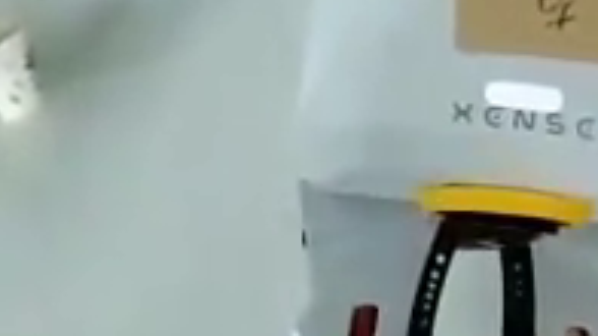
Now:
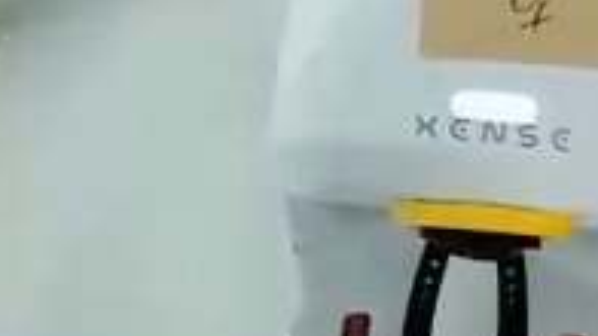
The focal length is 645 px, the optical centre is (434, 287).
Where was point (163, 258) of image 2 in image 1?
[247, 308]
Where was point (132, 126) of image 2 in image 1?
[200, 180]
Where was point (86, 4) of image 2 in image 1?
[135, 53]
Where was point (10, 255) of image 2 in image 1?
[99, 310]
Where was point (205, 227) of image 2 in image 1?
[284, 277]
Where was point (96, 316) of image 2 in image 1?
out of view
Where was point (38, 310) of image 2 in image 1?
out of view
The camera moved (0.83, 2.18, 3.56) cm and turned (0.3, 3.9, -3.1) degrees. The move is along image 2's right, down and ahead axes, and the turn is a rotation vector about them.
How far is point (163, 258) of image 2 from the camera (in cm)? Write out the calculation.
Match in image 1: (247, 308)
Lens distortion: too large to triangulate
Depth ≈ 29.8 cm
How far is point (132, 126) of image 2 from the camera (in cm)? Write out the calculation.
Match in image 1: (200, 180)
Lens distortion: too large to triangulate
Depth ≈ 36.6 cm
